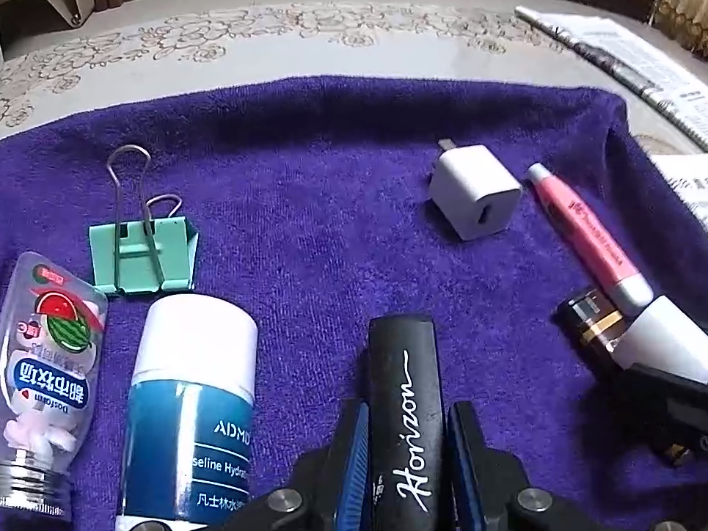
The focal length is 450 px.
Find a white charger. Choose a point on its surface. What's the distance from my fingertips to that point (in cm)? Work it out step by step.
Where the fingertips would meet: at (405, 418), depth ≈ 13.1 cm
White charger: at (477, 192), depth ≈ 16.6 cm
Ahead = object depth − fingertip depth = 16.6 − 13.1 = 3.5 cm
Right of the fingertips ≈ 2.7 cm
Down from the fingertips ≈ -7.6 cm
Total distance = √(ahead² + right² + down²) = √(3.5² + 2.7² + (-7.6)²) = 8.8 cm
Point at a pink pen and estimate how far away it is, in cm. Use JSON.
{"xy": [599, 251], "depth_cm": 18.1}
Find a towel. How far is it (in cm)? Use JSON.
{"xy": [301, 182], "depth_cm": 19.1}
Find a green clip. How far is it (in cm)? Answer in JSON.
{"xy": [147, 255], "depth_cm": 14.3}
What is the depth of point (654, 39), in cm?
187.1
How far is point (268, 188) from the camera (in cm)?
18.6
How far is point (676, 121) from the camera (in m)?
0.311
